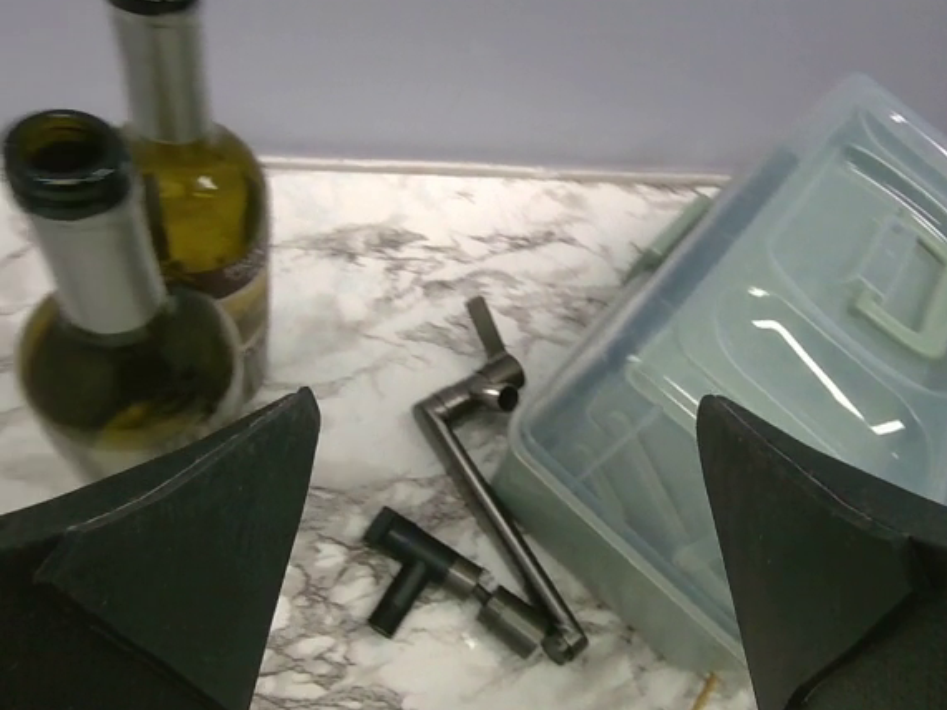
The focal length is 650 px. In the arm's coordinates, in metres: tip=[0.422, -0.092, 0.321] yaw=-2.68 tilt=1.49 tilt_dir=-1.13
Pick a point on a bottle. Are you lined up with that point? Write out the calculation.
Bottle: pixel (130, 365)
Where the gripper would land if lowered straight down: (359, 637)
Offset right in the picture ≈ -0.105 m
Offset up in the picture ≈ 0.042 m
Picture right, in the arm's axes = (cos(yaw), sin(yaw)) = (cos(-2.68), sin(-2.68)) = (-0.895, -0.445)
Picture up, in the arm's axes = (-sin(yaw), cos(yaw)) = (0.445, -0.895)
Move = offset right × picture right + offset up × picture up = -0.105 × (-0.895, -0.445) + 0.042 × (0.445, -0.895) = (0.113, 0.009) m
New position = tip + move = (0.422, -0.092) + (0.113, 0.009) = (0.535, -0.083) m
Distance to move = √(0.113² + 0.009²) = 0.113 m
Lined up (within 0.02 m)? 0.113 ≥ 0.02, so no
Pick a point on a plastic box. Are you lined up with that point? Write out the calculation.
Plastic box: pixel (841, 296)
Where the gripper would land if lowered straight down: (359, 637)
Offset right in the picture ≈ 0.217 m
Offset up in the picture ≈ 0.153 m
Picture right, in the arm's axes = (cos(yaw), sin(yaw)) = (cos(-2.68), sin(-2.68)) = (-0.895, -0.445)
Picture up, in the arm's axes = (-sin(yaw), cos(yaw)) = (0.445, -0.895)
Move = offset right × picture right + offset up × picture up = 0.217 × (-0.895, -0.445) + 0.153 × (0.445, -0.895) = (-0.126, -0.233) m
New position = tip + move = (0.422, -0.092) + (-0.126, -0.233) = (0.296, -0.325) m
Distance to move = √((-0.126)² + (-0.233)²) = 0.265 m
Lined up (within 0.02 m)? 0.265 ≥ 0.02, so no
